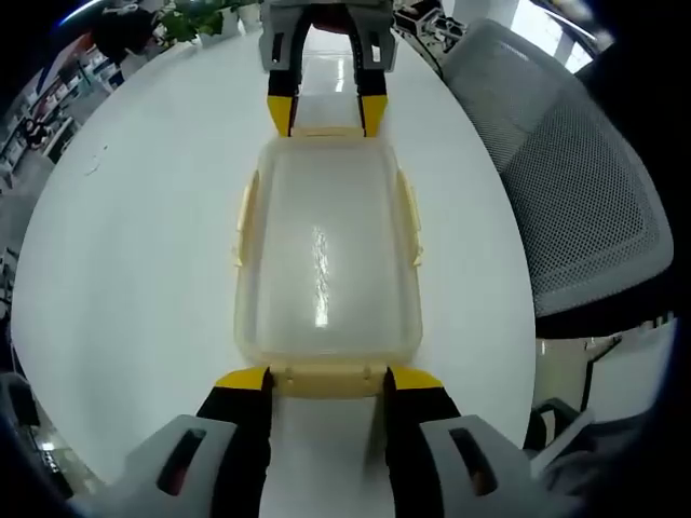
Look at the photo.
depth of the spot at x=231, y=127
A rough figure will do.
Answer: around 7 in
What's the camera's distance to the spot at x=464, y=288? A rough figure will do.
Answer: around 5 in
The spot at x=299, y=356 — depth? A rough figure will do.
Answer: around 5 in
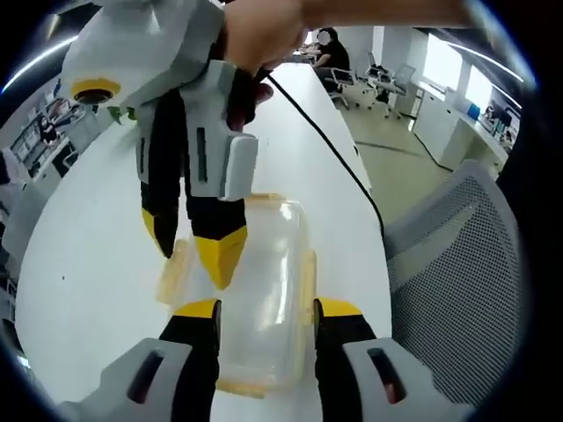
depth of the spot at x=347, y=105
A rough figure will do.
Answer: around 93 in
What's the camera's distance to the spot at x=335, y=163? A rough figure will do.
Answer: around 13 in
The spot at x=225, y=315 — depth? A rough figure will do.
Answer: around 7 in
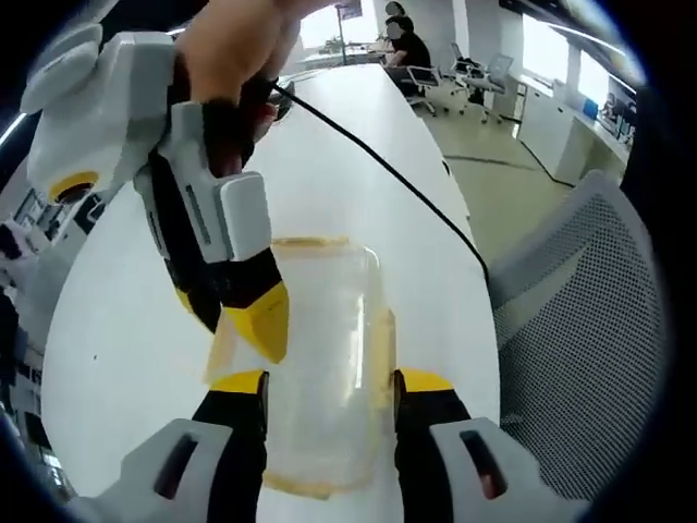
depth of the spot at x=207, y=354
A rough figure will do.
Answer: around 8 in
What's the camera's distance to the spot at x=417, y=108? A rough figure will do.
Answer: around 92 in
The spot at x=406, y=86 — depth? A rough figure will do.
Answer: around 81 in
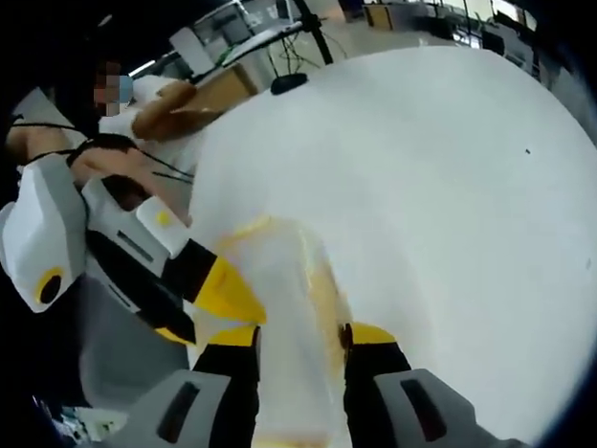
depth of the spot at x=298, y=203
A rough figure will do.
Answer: around 10 in
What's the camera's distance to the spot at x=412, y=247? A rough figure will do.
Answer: around 7 in
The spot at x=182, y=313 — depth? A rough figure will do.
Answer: around 5 in
